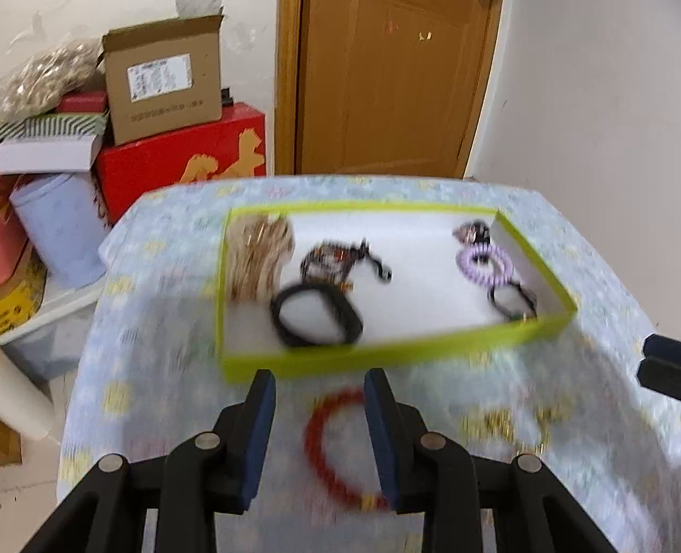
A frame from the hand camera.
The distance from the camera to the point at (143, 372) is 18.3 cm.
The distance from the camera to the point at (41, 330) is 51.1 cm.
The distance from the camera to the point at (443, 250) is 31.3 cm.
